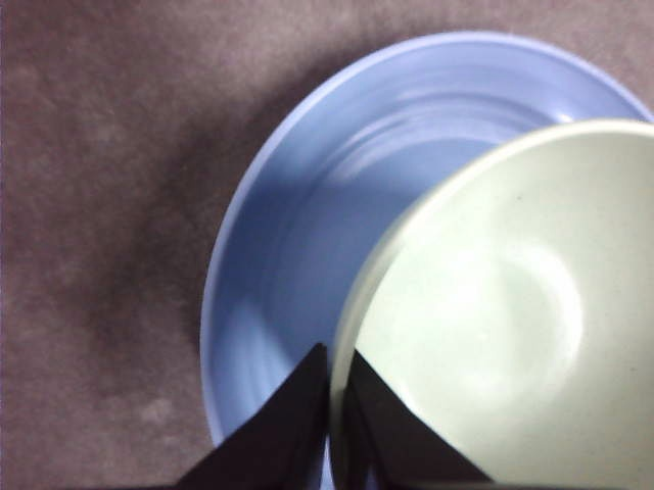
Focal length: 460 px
the green bowl at (511, 307) further from lens than the point at (604, 181)
Answer yes or no.
=> Yes
i need the depth for the blue plate at (297, 235)
(Unit: cm) Number only.
=> 15.4
Checking: how far is the point at (382, 198) from my camera right now (cm)? Number only.
=> 16.8
Depth reading at the point at (187, 27) (cm)? Number only.
=> 15.7
Check whether the distance from the camera to the point at (269, 27) is below 30 cm. Answer yes or no.
=> Yes
